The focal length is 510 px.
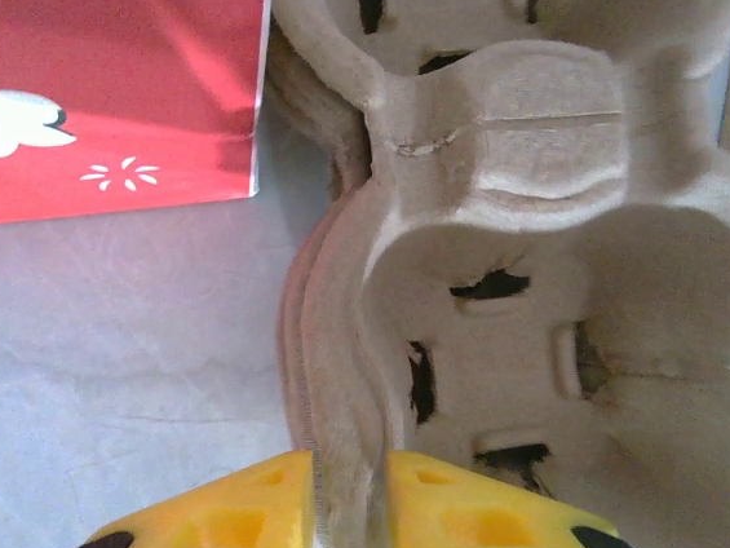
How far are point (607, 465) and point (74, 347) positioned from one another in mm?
152

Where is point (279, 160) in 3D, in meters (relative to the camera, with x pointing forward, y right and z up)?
(0.166, -0.028, 0.037)

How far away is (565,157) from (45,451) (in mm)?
157

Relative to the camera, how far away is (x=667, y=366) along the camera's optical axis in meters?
0.123

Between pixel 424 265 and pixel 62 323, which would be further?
pixel 62 323

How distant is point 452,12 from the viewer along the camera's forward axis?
0.474ft

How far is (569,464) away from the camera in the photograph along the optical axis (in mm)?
132

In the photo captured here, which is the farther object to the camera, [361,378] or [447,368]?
[447,368]

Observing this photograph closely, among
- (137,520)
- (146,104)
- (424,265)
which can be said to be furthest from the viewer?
(424,265)

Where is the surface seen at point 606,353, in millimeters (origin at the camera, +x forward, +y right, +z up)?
(135, 64, -21)

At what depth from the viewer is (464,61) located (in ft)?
0.333

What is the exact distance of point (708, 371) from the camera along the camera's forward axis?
0.378 ft

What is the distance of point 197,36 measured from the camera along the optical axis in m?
0.077

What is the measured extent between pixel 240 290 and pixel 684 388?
0.122 metres

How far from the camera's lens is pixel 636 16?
11.8 centimetres

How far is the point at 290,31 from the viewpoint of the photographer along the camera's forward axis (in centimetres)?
10.2

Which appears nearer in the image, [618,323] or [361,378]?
[361,378]

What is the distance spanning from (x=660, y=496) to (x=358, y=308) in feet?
0.286

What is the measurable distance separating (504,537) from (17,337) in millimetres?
142

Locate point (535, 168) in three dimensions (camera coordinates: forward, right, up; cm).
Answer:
(10.2, 3.4, 2.1)

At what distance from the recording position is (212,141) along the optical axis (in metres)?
0.116

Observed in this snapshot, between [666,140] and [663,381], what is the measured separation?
0.057 m

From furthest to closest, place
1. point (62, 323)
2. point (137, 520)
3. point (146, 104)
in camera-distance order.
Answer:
point (62, 323), point (146, 104), point (137, 520)
